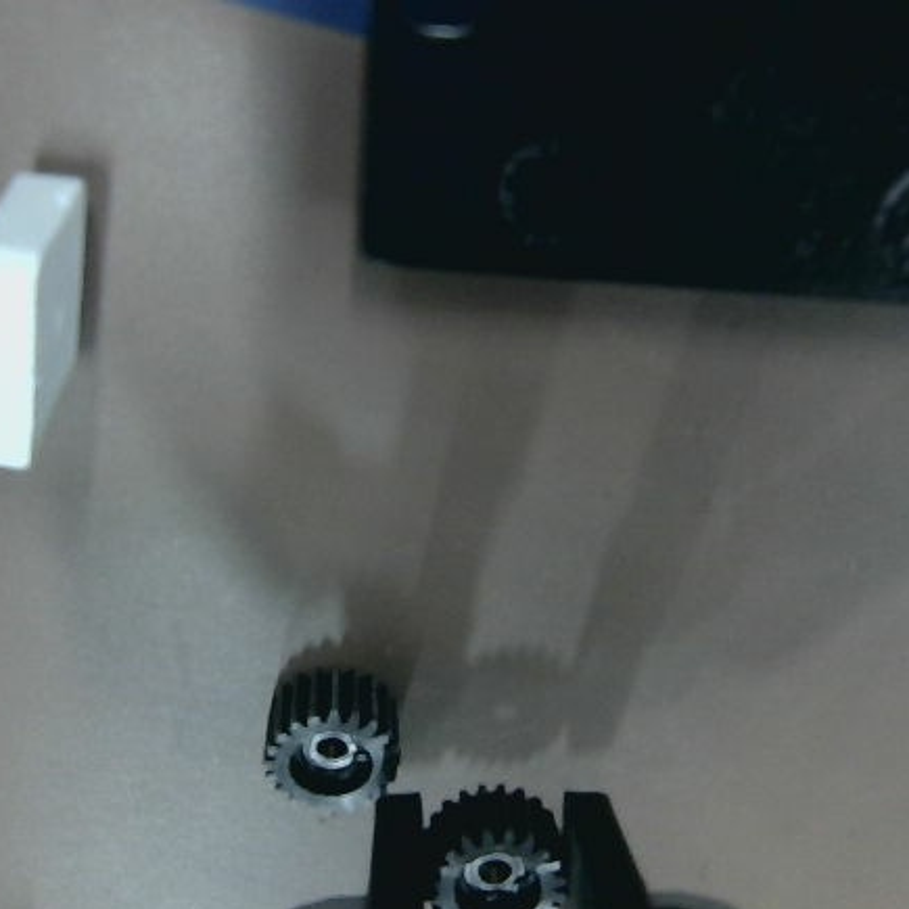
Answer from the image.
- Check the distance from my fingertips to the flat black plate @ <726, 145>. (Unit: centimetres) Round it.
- About 11 centimetres.
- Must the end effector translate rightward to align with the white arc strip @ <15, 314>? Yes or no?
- No.
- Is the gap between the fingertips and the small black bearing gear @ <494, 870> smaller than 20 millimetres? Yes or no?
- Yes.
